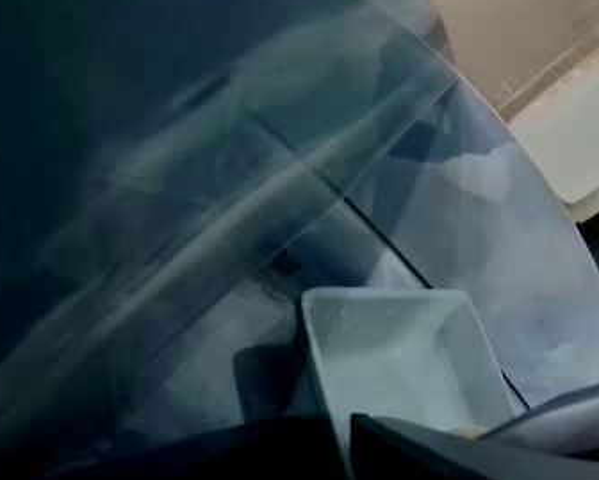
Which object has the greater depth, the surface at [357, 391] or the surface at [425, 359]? The surface at [425, 359].
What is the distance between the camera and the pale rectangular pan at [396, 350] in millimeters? 160 mm.
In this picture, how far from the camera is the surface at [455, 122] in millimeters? 166 mm.
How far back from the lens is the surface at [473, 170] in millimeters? 172 mm.
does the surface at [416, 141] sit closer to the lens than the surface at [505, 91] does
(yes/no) Yes.
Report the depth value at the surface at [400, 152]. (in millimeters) 197 mm.
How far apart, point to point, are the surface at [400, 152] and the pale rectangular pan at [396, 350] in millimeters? 146 mm.
